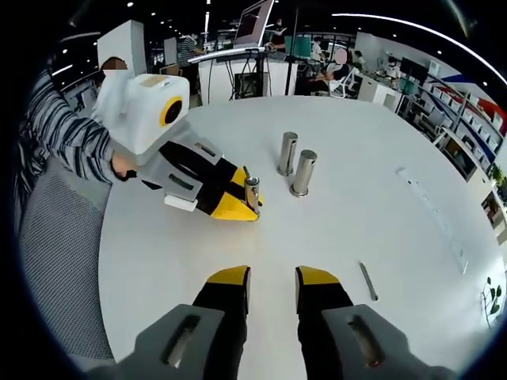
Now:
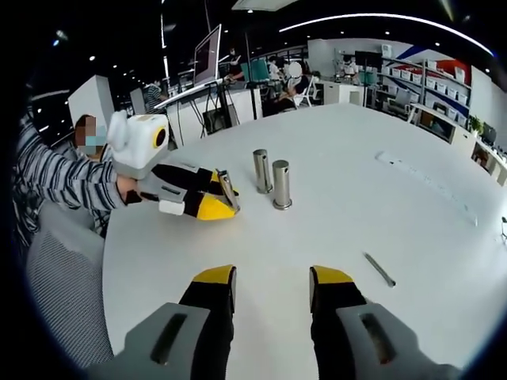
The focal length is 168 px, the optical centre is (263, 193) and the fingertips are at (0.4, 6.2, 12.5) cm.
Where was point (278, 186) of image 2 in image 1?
[301, 174]
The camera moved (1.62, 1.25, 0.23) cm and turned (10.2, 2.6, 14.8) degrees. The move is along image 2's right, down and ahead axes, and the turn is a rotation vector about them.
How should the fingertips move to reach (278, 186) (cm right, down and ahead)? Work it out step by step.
Same point in image 1: (301, 174)
Lens distortion: small
With the camera's turn undone = (301, 174) rotated by (-10.2, -2.6, -14.8) degrees = (291, 196)
Disparity in x = 291 − 278 = 13 px
Pixels from centre = 291 − 263 = 28 px
Depth = (focal length × move right − pixels from centre × move ahead) ÷ disparity = (168 × 1.62 − 28 × 0.23) ÷ 13 = (272.16 − 6.44) ÷ 13 = 265.72 ÷ 13 = 20.4 cm
Right of the camera ≈ 1.9 cm
Down from the camera ≈ -1.0 cm
Offset = (right, down, depth) − fingertips = (1.9, -1.0, 20.4) − (0.4, 6.2, 12.5) = (1.5, -7.2, 7.9) cm
Between the fingers? no
